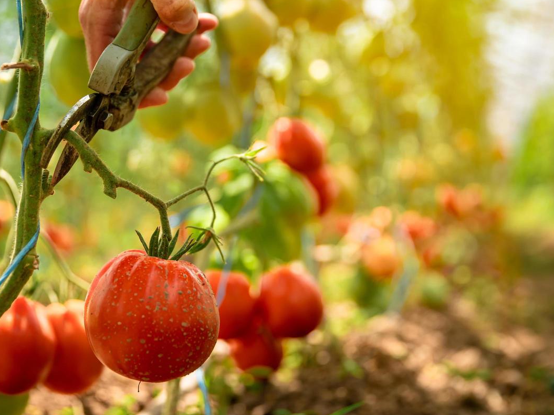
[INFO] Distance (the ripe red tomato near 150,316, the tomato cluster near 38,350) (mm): 203
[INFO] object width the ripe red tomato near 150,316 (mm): 86
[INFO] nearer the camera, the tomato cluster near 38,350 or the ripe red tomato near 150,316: ripe red tomato
